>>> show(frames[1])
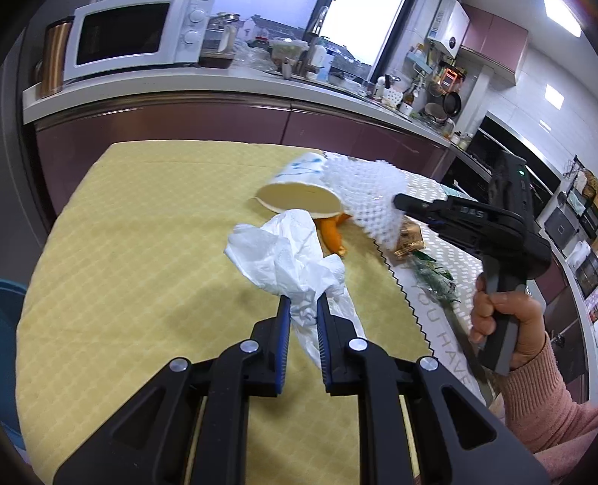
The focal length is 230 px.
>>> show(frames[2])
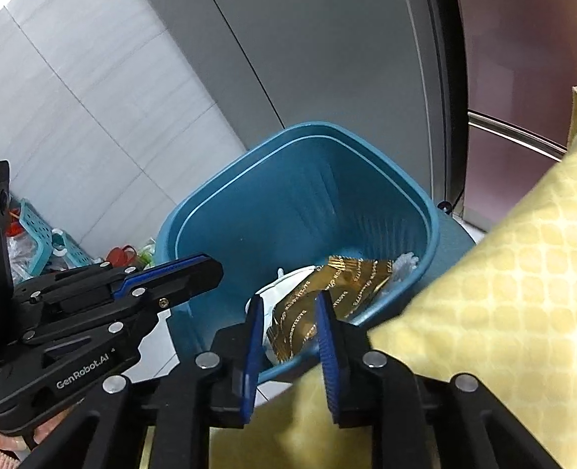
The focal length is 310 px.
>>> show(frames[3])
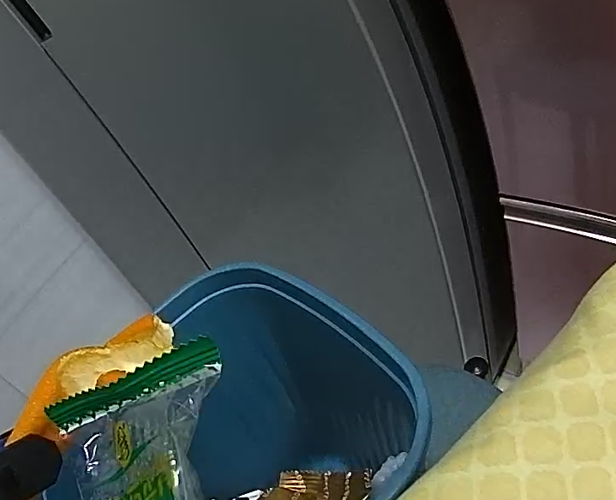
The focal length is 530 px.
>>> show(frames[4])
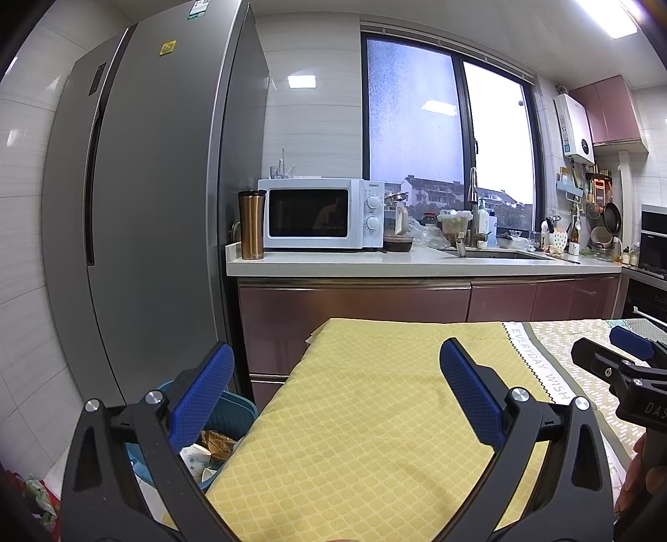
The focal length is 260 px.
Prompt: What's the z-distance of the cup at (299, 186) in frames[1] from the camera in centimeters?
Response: About 22.9 cm

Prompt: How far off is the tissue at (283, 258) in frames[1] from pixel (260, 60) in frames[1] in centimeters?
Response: About 106.0 cm

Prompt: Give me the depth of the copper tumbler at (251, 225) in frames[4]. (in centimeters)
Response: About 70.7 cm

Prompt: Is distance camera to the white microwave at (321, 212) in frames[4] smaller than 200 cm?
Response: Yes

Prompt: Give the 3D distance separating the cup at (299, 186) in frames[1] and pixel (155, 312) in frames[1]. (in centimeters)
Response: About 17.2 cm

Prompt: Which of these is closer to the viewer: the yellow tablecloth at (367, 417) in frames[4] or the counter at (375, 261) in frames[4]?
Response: The yellow tablecloth

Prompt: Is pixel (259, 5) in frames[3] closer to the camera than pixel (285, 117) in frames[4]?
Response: Yes

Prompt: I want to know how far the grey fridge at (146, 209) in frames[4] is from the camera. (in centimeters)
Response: About 53.8 cm

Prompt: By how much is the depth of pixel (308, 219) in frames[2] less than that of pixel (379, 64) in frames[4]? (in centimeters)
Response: 83.6 cm

